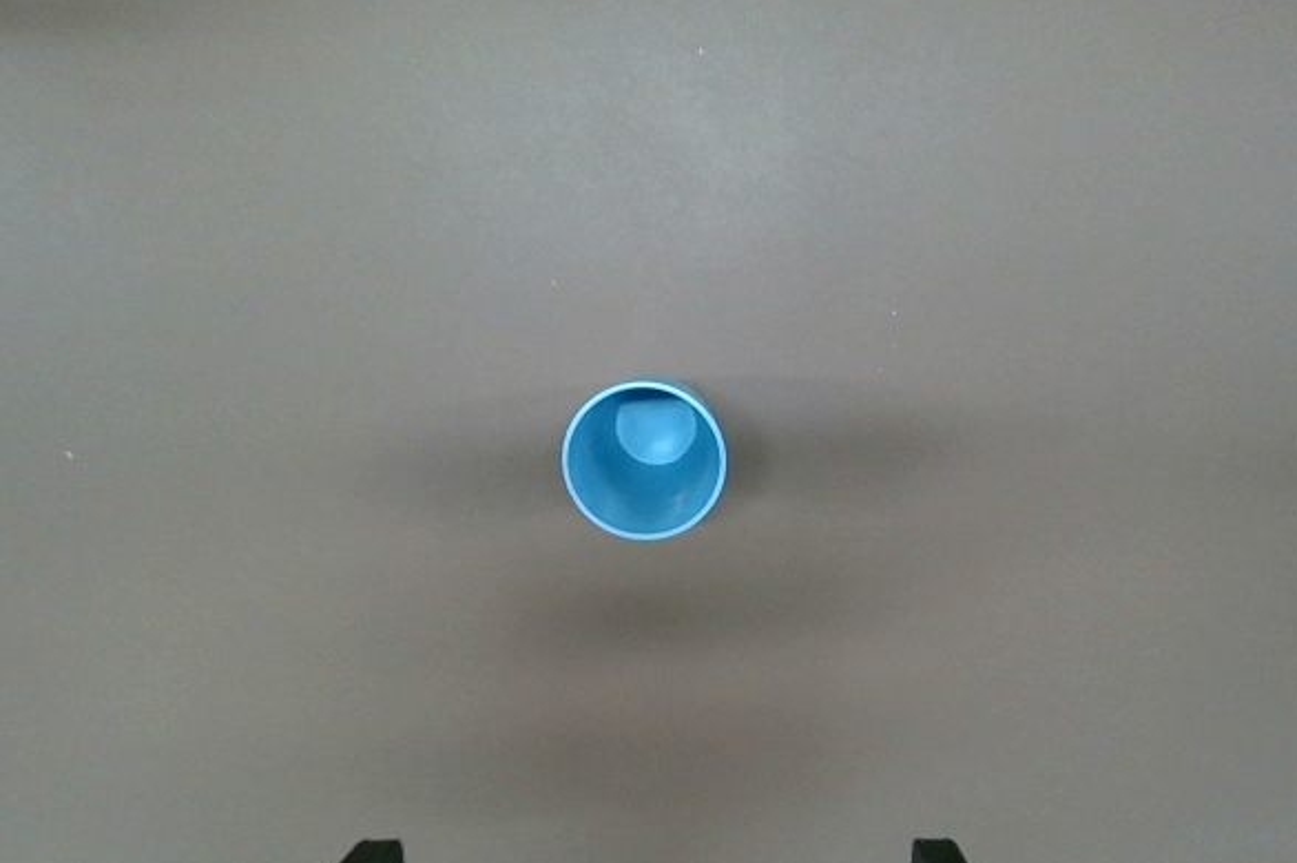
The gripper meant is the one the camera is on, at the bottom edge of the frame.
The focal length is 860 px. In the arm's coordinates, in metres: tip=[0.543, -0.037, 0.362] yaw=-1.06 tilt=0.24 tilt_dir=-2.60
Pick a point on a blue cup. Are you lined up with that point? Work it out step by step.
Blue cup: pixel (647, 463)
Spot straight below the gripper: (691, 441)
Gap right in the picture ≈ -0.027 m
Gap up in the picture ≈ -0.013 m
Picture right, in the arm's axes = (cos(yaw), sin(yaw)) = (cos(-1.06), sin(-1.06)) = (0.489, -0.872)
Picture up, in the arm's axes = (-sin(yaw), cos(yaw)) = (0.872, 0.489)
Move = gap right × picture right + gap up × picture up = -0.027 × (0.489, -0.872) + (-0.013) × (0.872, 0.489) = (-0.025, 0.017) m
New position = tip + move = (0.543, -0.037) + (-0.025, 0.017) = (0.518, -0.020) m
Length of the move = √((-0.025)² + 0.017²) = 0.030 m
Lined up (within 0.02 m)? 0.030 ≥ 0.02, so no
